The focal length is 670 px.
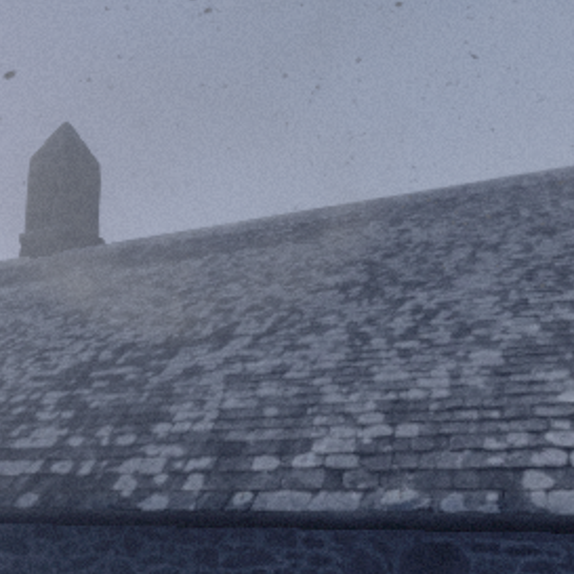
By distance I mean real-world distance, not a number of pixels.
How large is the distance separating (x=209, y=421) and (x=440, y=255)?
5290 millimetres

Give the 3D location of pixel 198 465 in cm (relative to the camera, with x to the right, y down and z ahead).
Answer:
(-115, 235, 870)

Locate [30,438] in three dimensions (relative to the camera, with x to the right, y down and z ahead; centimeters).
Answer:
(-399, 238, 1037)

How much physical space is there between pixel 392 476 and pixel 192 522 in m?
2.43

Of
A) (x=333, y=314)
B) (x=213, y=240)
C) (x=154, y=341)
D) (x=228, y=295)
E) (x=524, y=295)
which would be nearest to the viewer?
(x=524, y=295)

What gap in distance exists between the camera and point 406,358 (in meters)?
9.50

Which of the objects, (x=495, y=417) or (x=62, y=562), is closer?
(x=495, y=417)

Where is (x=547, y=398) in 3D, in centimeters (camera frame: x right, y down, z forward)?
(311, 135, 802)

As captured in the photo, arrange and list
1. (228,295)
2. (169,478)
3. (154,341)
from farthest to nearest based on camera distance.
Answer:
1. (228,295)
2. (154,341)
3. (169,478)

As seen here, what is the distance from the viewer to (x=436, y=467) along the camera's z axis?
754cm

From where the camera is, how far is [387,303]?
11.0m

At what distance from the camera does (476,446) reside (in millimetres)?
7655

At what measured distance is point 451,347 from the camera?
9.43 meters

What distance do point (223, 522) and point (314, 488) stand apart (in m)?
1.13

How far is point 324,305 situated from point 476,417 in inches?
160

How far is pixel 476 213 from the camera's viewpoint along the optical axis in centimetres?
1341

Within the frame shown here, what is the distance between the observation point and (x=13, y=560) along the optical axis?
894 cm

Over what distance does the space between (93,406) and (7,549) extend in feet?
8.03

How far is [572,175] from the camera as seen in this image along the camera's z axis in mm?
13575

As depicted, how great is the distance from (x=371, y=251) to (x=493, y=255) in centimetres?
250

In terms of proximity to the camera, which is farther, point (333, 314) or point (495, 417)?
point (333, 314)

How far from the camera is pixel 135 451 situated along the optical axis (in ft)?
30.7
